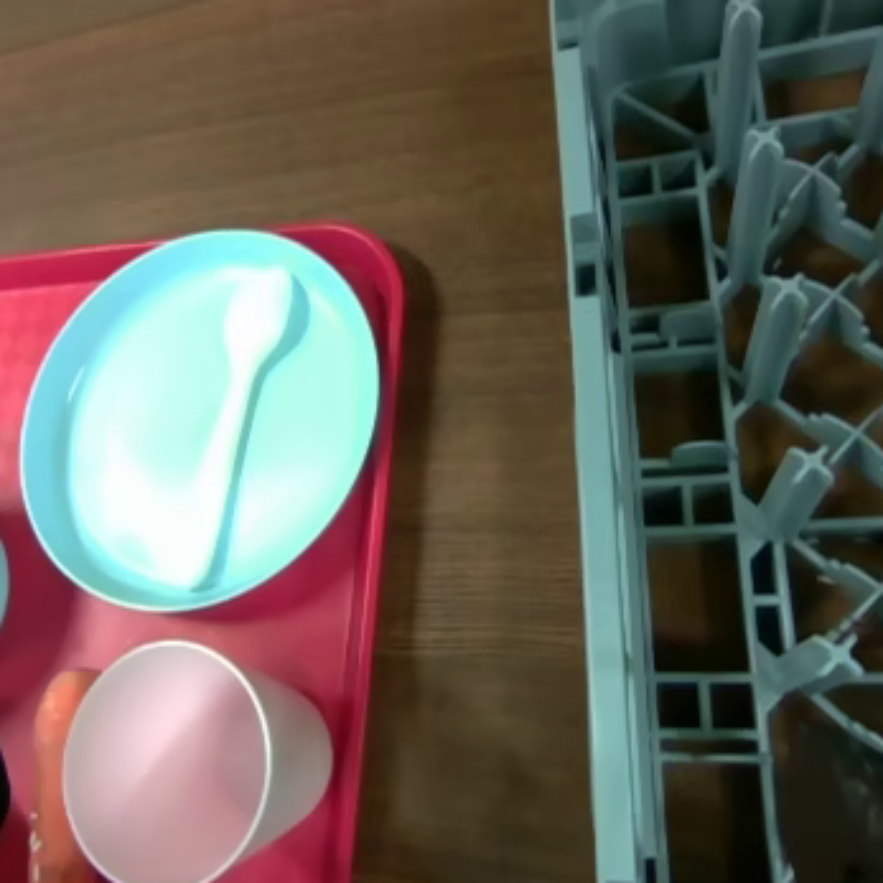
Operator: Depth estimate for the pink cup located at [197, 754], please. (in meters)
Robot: 0.325
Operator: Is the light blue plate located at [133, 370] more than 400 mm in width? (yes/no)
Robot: No.
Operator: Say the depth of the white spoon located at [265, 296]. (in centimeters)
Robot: 39.5
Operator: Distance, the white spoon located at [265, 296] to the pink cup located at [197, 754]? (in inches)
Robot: 8.1
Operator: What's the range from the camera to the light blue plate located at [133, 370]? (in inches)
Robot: 16.3
